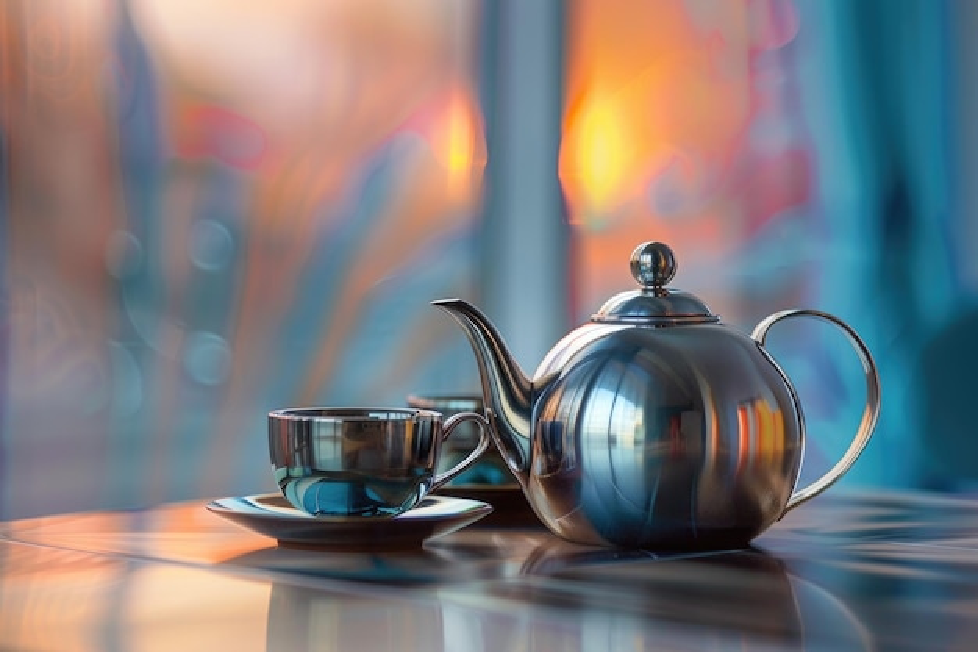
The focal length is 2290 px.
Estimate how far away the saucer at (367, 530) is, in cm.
119.5
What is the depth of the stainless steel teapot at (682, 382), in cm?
117.9
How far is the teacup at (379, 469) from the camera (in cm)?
118.2
